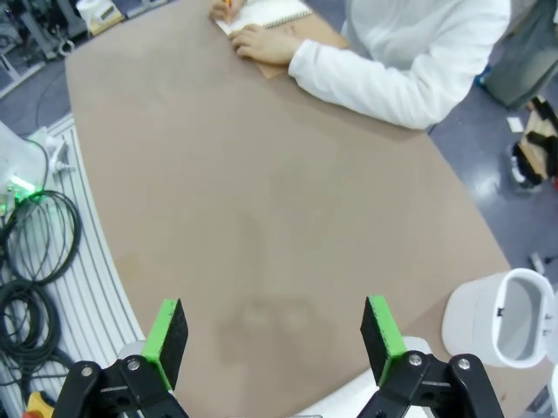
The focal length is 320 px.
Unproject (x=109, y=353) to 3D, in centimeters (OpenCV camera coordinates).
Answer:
(-34.4, 28.0, 53.7)

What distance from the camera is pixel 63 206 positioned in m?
0.621

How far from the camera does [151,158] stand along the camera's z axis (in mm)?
510

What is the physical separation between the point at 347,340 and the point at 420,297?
0.449ft

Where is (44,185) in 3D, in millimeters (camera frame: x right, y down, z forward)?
(-575, -75, 626)

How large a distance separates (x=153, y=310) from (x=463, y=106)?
2.050 meters

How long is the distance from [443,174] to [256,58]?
16.37 inches

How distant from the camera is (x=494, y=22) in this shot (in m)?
0.387

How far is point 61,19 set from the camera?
1514mm

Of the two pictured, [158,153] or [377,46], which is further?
[377,46]

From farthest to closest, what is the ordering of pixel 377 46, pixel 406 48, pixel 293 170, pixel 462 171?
pixel 462 171, pixel 377 46, pixel 406 48, pixel 293 170

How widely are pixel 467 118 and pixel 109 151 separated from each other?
6.416ft

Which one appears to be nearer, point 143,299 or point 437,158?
point 143,299

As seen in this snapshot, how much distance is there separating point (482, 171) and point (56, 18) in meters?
2.952

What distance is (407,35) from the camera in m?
0.538

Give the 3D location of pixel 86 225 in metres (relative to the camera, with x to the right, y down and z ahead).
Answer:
(-0.428, 0.020, 0.616)

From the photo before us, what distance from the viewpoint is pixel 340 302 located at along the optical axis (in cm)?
45.1

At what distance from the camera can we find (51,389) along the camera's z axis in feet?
1.621

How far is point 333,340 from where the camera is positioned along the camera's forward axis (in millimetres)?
434

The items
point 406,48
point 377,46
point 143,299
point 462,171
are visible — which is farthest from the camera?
point 462,171

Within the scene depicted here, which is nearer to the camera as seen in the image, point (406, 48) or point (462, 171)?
point (406, 48)

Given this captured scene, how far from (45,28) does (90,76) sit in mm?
1822

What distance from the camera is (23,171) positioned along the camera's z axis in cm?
56.5
